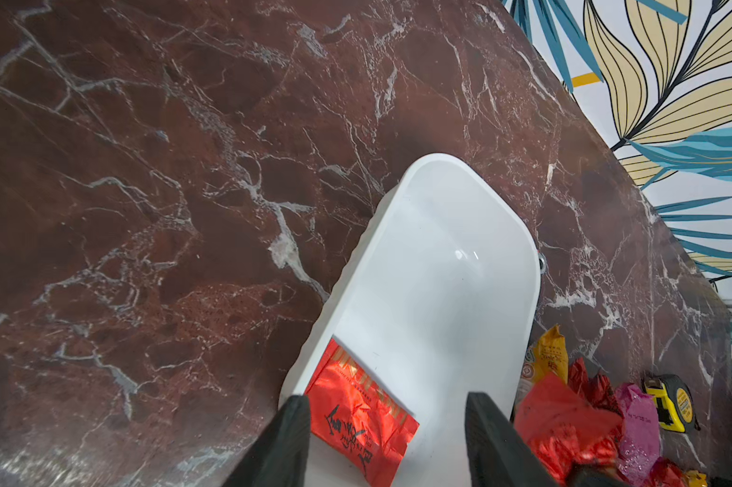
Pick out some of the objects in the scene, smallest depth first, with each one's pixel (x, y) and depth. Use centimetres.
yellow snack packet: [550, 353], 31.7 cm
red snack packet: [598, 391], 37.4 cm
yellow tape measure: [672, 396], 44.8 cm

